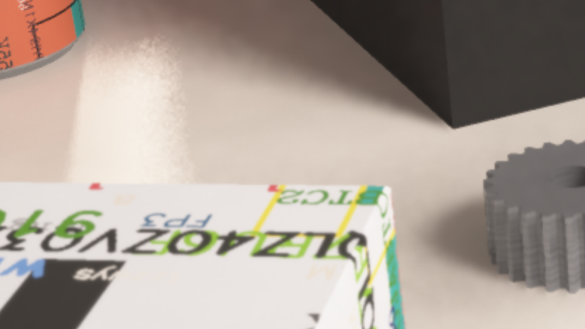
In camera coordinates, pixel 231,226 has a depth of 32.8 centimetres.
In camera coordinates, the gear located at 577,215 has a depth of 41.8 centimetres.
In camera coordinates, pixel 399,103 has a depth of 54.7 centimetres.
